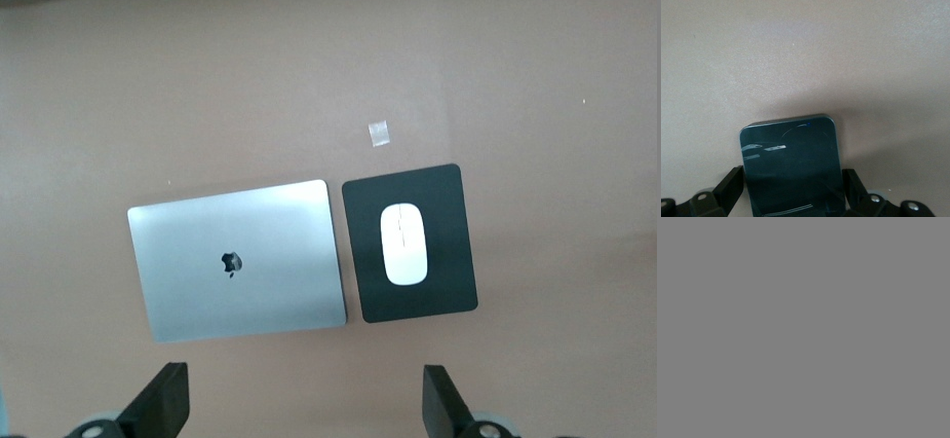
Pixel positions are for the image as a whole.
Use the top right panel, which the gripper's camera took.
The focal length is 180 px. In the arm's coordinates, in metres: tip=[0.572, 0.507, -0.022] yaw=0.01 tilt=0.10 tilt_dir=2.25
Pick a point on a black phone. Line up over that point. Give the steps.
Black phone: at (790, 158)
Going straight down, the gripper lands at: (795, 172)
Error right in the image ≈ 0.000 m
Error up in the image ≈ 0.024 m
Image right, in the arm's axes = (cos(yaw), sin(yaw)) = (cos(0.01), sin(0.01)) = (1.000, 0.010)
Image up, in the arm's axes = (-sin(yaw), cos(yaw)) = (-0.010, 1.000)
Move = error right × image right + error up × image up = 0.000 × (1.000, 0.010) + 0.024 × (-0.010, 1.000) = (0.000, 0.024) m
Target = tip + move = (0.572, 0.507) + (0.000, 0.024) = (0.572, 0.531) m
Distance to move = √(0.000² + 0.024²) = 0.024 m
Lined up before moving (within 0.02 m)? 0.024 ≥ 0.02, so no
